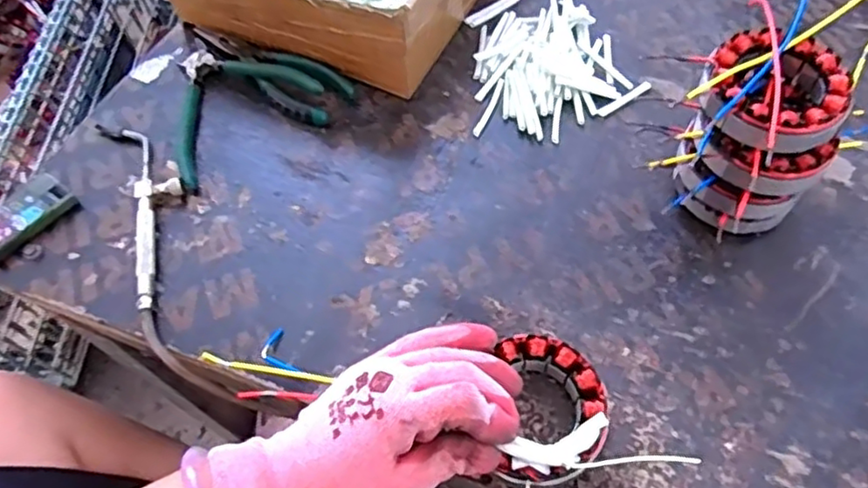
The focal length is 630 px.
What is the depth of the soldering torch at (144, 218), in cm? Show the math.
Edges: (111, 127), (152, 312)
Actual size ≈ 14.1 cm
Size in the image = √((152 - 111)² + (312 - 127)²) = 189 px
Distance = focal length · actual size / size in the image = 630 · 14.1 / 189 = 47.0 cm
